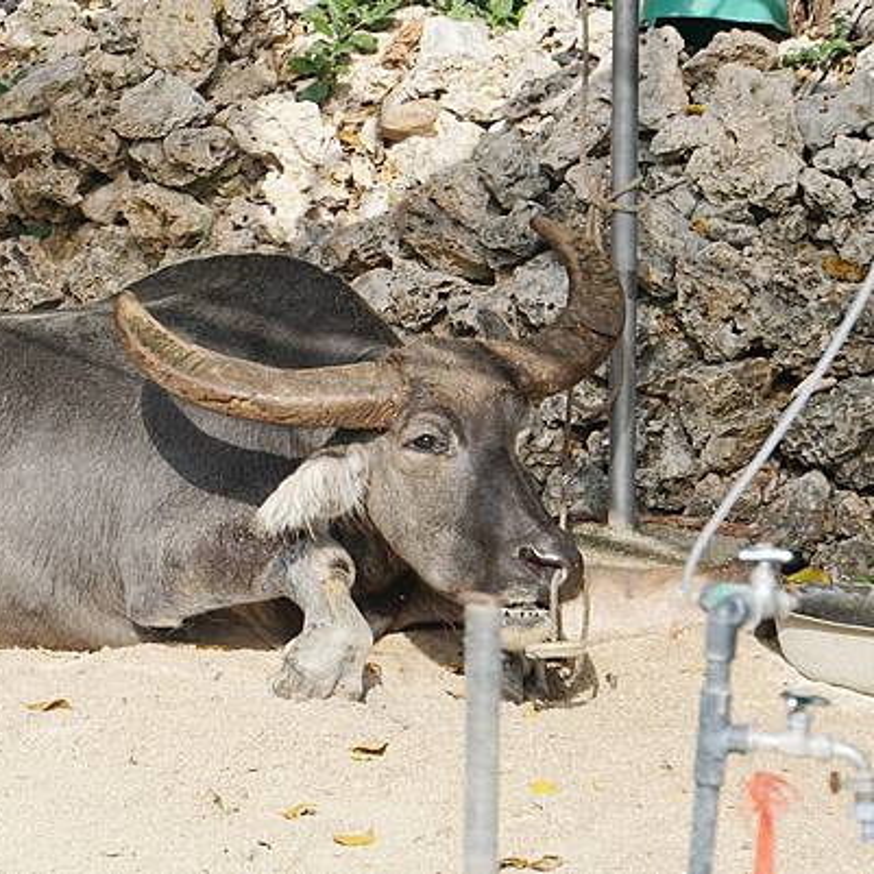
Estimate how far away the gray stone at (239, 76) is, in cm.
750.8
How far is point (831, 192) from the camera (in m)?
6.07
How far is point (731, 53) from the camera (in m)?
6.49
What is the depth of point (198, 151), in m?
7.33
